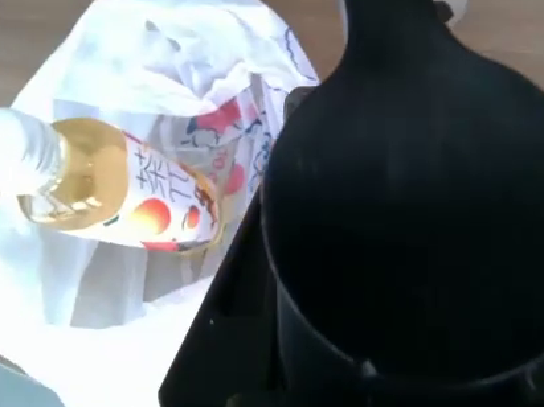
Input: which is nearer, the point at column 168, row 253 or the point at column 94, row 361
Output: point at column 94, row 361
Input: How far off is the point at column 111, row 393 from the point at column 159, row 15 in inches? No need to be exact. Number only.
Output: 11
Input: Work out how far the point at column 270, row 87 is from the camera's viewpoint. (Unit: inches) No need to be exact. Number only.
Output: 13
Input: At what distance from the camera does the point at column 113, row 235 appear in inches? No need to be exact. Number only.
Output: 11
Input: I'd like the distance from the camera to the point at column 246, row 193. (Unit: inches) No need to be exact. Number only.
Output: 14
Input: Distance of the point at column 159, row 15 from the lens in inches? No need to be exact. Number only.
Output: 13
